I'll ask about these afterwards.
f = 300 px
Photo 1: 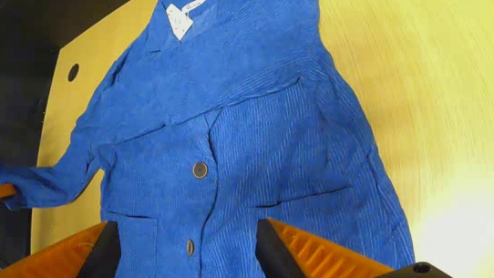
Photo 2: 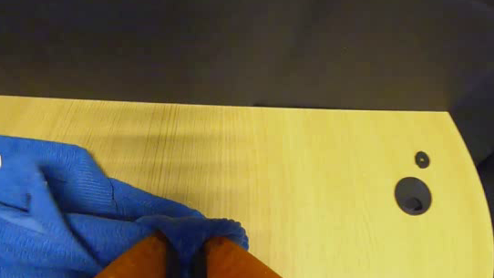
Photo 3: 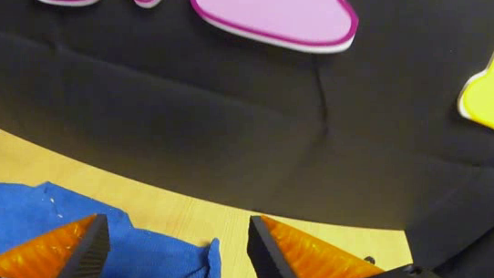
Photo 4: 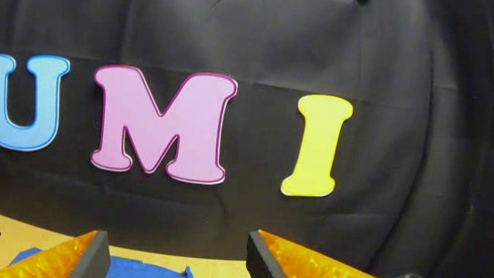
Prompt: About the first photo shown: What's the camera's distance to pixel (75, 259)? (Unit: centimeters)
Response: 9.9cm

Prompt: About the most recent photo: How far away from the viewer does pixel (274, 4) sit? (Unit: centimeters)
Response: 67.9cm

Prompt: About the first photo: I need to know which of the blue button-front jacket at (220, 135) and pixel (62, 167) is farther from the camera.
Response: pixel (62, 167)

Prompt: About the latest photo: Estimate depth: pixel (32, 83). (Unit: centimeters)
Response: 60.9cm

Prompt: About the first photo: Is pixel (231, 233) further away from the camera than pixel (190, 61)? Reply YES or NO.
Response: NO

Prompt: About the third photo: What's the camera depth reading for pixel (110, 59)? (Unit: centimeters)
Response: 28.2cm

